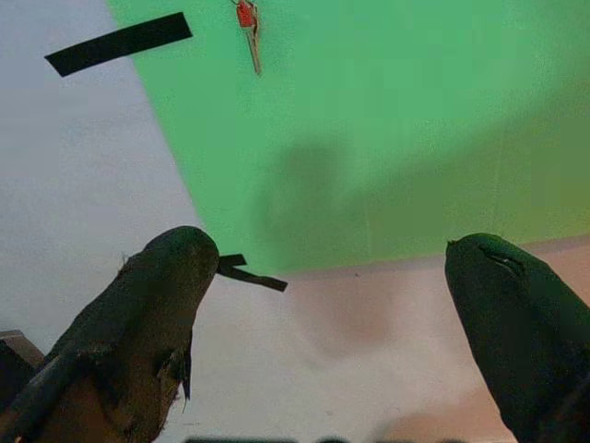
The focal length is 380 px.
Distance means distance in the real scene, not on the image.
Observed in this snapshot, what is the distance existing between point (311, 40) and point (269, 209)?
0.157 meters

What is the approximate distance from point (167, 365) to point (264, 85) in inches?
9.90

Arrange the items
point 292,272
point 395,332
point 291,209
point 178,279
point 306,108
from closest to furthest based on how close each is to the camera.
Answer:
point 178,279, point 306,108, point 291,209, point 292,272, point 395,332

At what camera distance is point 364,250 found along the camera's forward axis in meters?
0.391

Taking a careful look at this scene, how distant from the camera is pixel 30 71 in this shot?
0.943ft

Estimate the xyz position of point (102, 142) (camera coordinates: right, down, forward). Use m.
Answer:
(-0.169, -0.068, 0.324)

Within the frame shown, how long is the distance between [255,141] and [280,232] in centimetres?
10.2

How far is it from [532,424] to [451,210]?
1.023 ft

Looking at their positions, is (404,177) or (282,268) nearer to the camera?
(404,177)

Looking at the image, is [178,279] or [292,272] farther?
[292,272]

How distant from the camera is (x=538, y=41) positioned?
0.262 metres

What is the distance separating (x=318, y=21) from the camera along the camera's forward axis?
25.7 cm

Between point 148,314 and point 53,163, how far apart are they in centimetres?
34.3

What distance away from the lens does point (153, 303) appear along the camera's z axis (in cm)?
6.8

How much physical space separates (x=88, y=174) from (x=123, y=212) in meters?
0.048

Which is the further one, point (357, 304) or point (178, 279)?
point (357, 304)

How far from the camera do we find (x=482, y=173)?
329 mm

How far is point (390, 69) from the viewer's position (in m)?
0.276

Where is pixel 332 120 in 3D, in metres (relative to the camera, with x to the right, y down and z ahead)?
(0.027, -0.081, 0.302)

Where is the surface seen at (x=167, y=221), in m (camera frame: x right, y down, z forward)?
(-0.131, 0.000, 0.377)

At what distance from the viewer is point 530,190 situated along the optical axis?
33.8 cm

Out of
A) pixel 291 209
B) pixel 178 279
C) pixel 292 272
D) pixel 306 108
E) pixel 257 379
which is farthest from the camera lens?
pixel 257 379

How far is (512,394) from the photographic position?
70 mm
